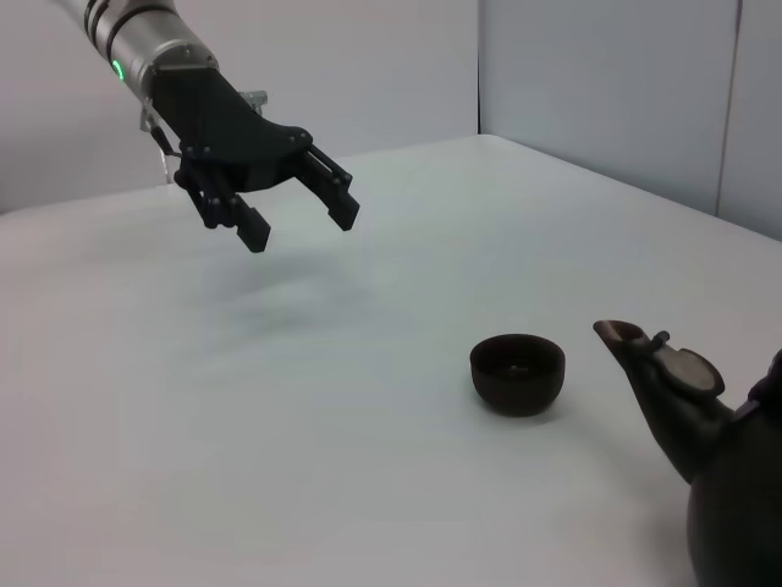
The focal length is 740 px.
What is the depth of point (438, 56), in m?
0.907
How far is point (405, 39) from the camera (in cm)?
88.0
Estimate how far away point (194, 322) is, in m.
0.522
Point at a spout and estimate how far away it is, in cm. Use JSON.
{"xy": [648, 373], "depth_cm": 29.9}
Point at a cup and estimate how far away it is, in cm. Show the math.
Location: (518, 372)
Edge pixels: (471, 375), (563, 375)
Size in pixels = 563 − 471 = 92 px
True size ≈ 4.8 cm
Depth = focal length × true size ÷ size in pixels = 740 × 4.8 ÷ 92 = 38.6 cm
